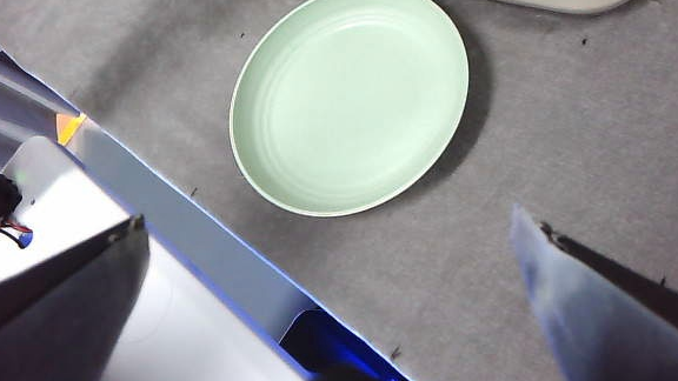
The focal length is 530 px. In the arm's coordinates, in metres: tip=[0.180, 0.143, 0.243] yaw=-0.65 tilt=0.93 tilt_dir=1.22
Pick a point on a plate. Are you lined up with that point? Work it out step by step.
Plate: at (351, 97)
Spot straight below the gripper: (471, 344)
Error right in the image: about -0.072 m
Error up in the image: about 0.187 m
Image right, in the arm's axes = (cos(yaw), sin(yaw)) = (cos(-0.65), sin(-0.65)) = (0.796, -0.605)
Image up, in the arm's axes = (-sin(yaw), cos(yaw)) = (0.605, 0.796)
Move = error right * image right + error up * image up = -0.072 * (0.796, -0.605) + 0.187 * (0.605, 0.796) = (0.056, 0.192) m
Target = tip + move = (0.180, 0.143) + (0.056, 0.192) = (0.236, 0.335) m
Length of the move = sqrt(0.056^2 + 0.192^2) = 0.200 m
Lined up (within 0.02 m)? 0.200 >= 0.02, so no
